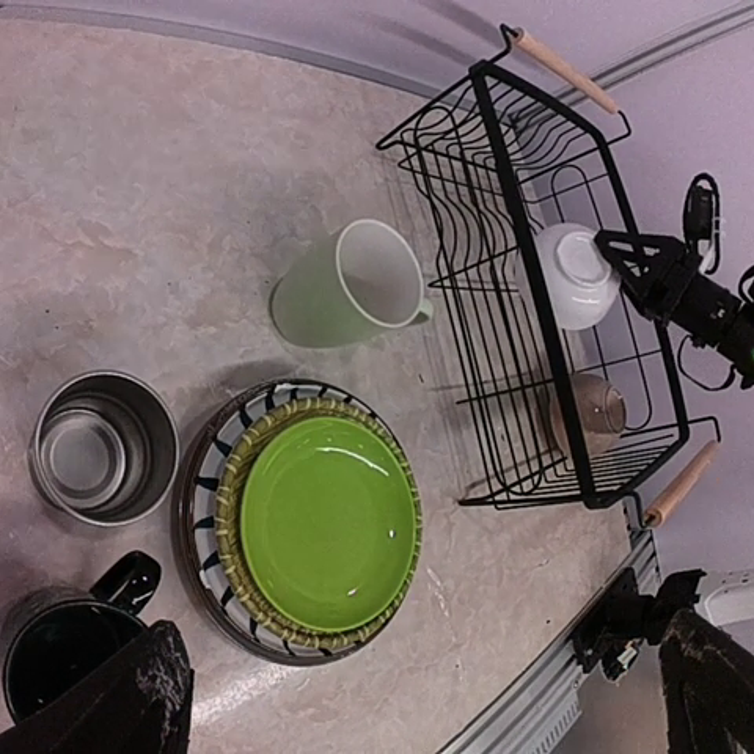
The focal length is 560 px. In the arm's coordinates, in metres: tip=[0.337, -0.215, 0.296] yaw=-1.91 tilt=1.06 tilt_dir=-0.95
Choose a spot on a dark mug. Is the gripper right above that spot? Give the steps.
Dark mug: at (63, 632)
Spot straight below the gripper: (109, 583)
Gap right in the image ≈ -0.030 m
Gap up in the image ≈ -0.024 m
Image right, in the arm's axes = (cos(yaw), sin(yaw)) = (cos(-1.91), sin(-1.91)) = (-0.333, -0.943)
Image up, in the arm's axes = (-sin(yaw), cos(yaw)) = (0.943, -0.333)
Move = gap right * image right + gap up * image up = -0.030 * (-0.333, -0.943) + (-0.024) * (0.943, -0.333) = (-0.013, 0.036) m
Goal = tip + move = (0.337, -0.215) + (-0.013, 0.036) = (0.324, -0.179) m
Distance to move = sqrt((-0.013)^2 + 0.036^2) = 0.038 m
Lined up (within 0.02 m)? 0.038 >= 0.02, so no
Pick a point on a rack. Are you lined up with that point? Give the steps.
Rack: at (506, 164)
Spot straight below the gripper: (109, 583)
Gap right in the image ≈ 0.242 m
Gap up in the image ≈ 0.340 m
Image right, in the arm's axes = (cos(yaw), sin(yaw)) = (cos(-1.91), sin(-1.91)) = (-0.333, -0.943)
Image up, in the arm's axes = (-sin(yaw), cos(yaw)) = (0.943, -0.333)
Move = gap right * image right + gap up * image up = 0.242 * (-0.333, -0.943) + 0.340 * (0.943, -0.333) = (0.240, -0.341) m
Goal = tip + move = (0.337, -0.215) + (0.240, -0.341) = (0.577, -0.556) m
Distance to move = sqrt(0.240^2 + (-0.341)^2) = 0.417 m
Lined up (within 0.02 m)? 0.417 >= 0.02, so no
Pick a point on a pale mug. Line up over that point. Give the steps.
Pale mug: at (340, 299)
Spot straight below the gripper: (109, 583)
Gap right in the image ≈ 0.119 m
Gap up in the image ≈ 0.186 m
Image right, in the arm's axes = (cos(yaw), sin(yaw)) = (cos(-1.91), sin(-1.91)) = (-0.333, -0.943)
Image up, in the arm's axes = (-sin(yaw), cos(yaw)) = (0.943, -0.333)
Move = gap right * image right + gap up * image up = 0.119 * (-0.333, -0.943) + 0.186 * (0.943, -0.333) = (0.136, -0.174) m
Goal = tip + move = (0.337, -0.215) + (0.136, -0.174) = (0.473, -0.389) m
Distance to move = sqrt(0.136^2 + (-0.174)^2) = 0.221 m
Lined up before moving (within 0.02 m)? 0.221 >= 0.02, so no
